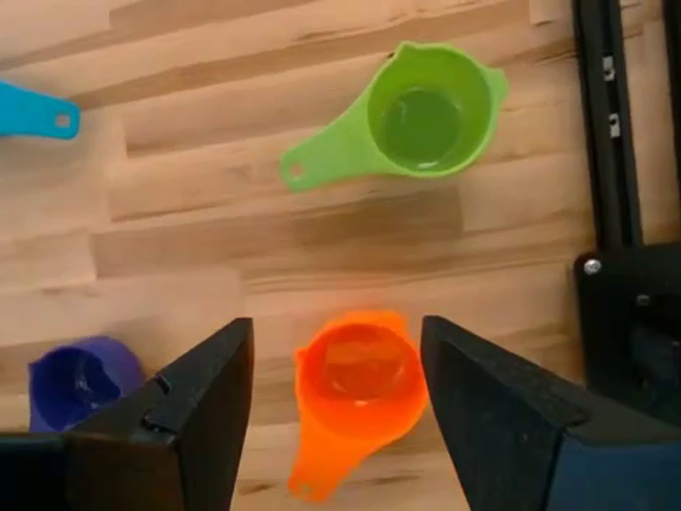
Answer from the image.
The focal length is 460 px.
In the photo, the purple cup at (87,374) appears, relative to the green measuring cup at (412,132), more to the left.
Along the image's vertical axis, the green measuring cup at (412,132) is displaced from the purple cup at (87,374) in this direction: up.
